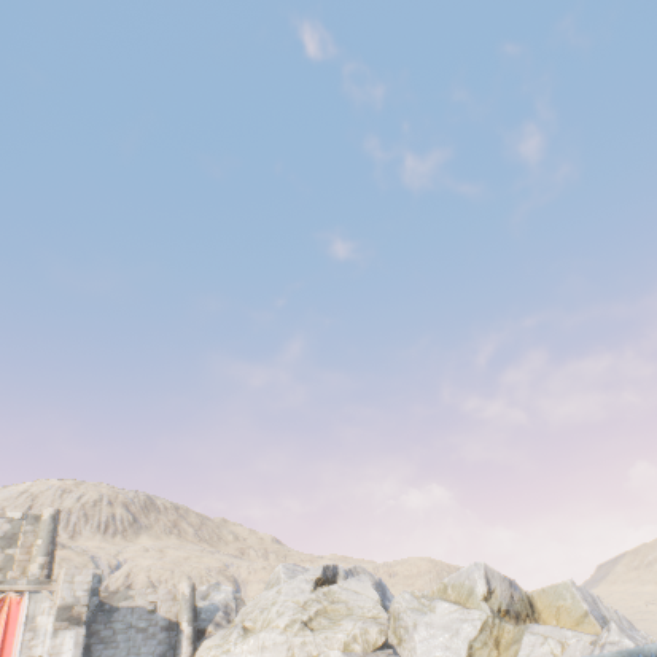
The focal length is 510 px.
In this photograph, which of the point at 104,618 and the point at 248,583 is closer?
the point at 104,618

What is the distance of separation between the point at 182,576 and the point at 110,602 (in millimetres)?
37106

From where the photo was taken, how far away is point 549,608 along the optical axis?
2901 cm

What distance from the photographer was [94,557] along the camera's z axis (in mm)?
73278

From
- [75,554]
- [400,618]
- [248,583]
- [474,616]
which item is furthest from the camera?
[75,554]

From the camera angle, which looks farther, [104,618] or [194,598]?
[194,598]

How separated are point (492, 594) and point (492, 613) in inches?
68.1

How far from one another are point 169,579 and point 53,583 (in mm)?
40174

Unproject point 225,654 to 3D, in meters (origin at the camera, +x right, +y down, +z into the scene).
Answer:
(-6.25, 20.63, 30.10)

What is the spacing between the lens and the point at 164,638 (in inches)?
1221

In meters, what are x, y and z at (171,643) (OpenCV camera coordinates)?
(-9.68, 20.22, 30.99)

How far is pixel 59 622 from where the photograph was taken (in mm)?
26740

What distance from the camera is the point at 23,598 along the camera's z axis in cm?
2678

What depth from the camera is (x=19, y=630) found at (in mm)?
25878

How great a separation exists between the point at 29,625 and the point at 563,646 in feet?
90.1

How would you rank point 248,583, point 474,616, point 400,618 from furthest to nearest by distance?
point 248,583 → point 400,618 → point 474,616

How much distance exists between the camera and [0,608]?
26.1 metres

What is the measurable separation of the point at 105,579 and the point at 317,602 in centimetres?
4472

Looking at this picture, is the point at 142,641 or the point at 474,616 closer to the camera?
the point at 474,616

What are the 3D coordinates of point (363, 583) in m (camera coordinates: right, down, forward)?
(2.75, 19.39, 35.49)

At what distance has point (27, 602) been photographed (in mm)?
26785

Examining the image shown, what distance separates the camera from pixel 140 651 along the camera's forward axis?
30.0m

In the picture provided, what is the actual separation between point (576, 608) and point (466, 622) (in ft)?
25.9
